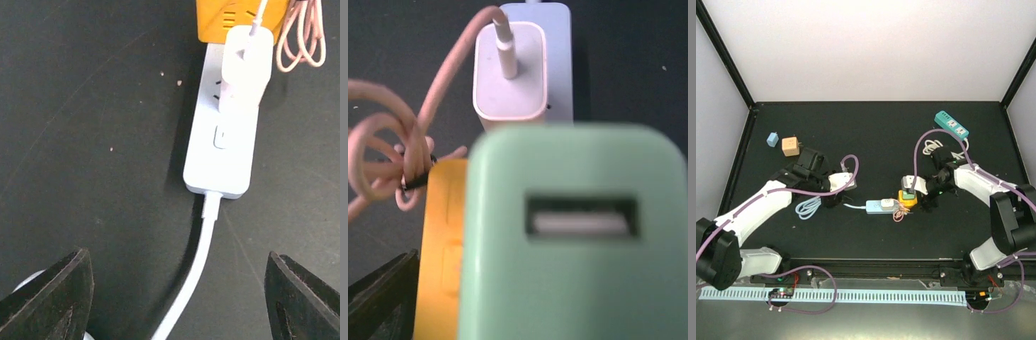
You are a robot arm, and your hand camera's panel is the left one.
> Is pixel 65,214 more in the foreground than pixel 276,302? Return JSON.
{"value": false}
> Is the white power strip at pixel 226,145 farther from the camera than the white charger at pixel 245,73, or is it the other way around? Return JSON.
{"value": "white power strip"}
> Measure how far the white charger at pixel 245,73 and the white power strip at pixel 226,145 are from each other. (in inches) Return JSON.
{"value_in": 1.9}
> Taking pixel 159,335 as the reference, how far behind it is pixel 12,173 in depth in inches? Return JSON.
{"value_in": 2.3}
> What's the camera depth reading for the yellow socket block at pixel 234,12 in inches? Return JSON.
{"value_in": 7.9}
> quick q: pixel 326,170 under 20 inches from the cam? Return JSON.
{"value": true}
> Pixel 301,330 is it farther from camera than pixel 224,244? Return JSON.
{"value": false}
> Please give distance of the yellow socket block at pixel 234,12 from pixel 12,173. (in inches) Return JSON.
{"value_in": 8.2}
